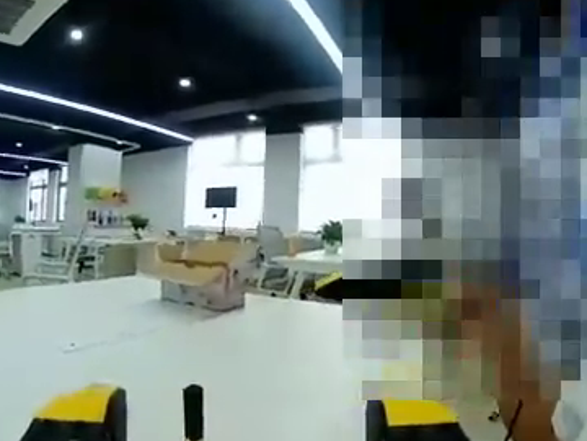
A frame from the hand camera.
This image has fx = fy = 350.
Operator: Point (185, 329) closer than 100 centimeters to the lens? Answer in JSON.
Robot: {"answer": true}
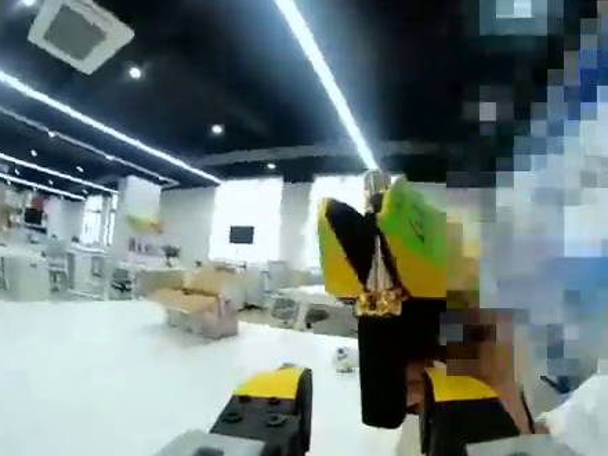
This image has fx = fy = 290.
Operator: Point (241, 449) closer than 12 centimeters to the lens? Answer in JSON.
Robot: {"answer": true}
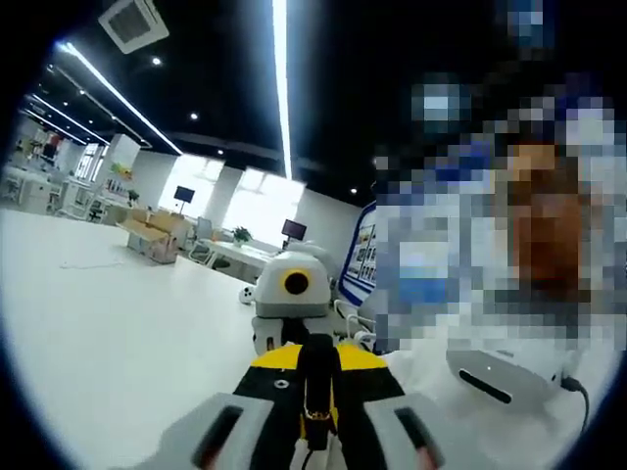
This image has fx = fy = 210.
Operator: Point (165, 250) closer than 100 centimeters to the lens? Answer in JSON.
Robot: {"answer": true}
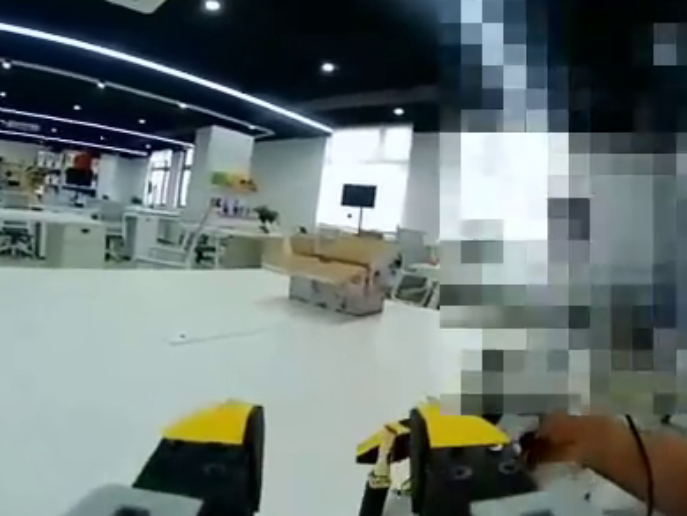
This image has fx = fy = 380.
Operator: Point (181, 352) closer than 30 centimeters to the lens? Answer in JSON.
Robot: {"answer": false}
